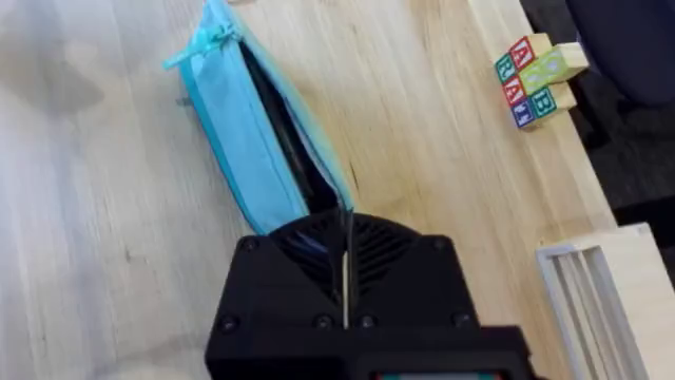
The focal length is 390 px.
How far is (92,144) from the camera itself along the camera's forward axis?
326mm

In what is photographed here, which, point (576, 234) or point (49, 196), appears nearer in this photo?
point (49, 196)

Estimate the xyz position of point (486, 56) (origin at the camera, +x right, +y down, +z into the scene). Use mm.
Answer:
(182, -161, 486)

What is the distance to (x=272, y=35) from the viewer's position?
0.404 m

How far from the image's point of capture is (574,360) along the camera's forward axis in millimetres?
402

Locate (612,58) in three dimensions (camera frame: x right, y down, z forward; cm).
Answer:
(83.2, -38.8, 118.8)

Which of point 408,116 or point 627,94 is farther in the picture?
point 627,94

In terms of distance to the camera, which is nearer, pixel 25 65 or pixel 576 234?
pixel 25 65

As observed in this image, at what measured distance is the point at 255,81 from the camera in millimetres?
288

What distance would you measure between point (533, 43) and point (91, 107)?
1.482 ft

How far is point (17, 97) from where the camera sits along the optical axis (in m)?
0.319

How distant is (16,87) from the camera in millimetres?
321

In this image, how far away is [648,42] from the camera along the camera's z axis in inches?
49.48

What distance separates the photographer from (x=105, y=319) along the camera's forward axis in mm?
296

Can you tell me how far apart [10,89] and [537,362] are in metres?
0.545

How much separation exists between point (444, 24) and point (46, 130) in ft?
1.419

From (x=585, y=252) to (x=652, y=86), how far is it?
45.05 inches

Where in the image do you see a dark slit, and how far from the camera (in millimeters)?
[285,137], 286 millimeters
